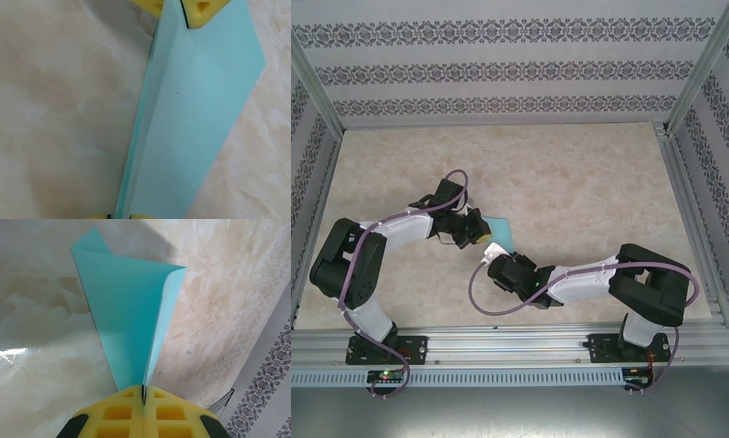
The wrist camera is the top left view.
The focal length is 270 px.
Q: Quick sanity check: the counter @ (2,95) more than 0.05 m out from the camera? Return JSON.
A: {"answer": true}
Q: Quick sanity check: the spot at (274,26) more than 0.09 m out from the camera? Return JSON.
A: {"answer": true}
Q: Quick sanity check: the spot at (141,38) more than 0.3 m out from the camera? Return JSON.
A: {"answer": false}
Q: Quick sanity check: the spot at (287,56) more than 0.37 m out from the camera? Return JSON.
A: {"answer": false}
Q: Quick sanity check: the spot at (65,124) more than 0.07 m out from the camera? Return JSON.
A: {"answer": true}
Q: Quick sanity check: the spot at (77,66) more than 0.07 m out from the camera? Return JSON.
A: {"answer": true}
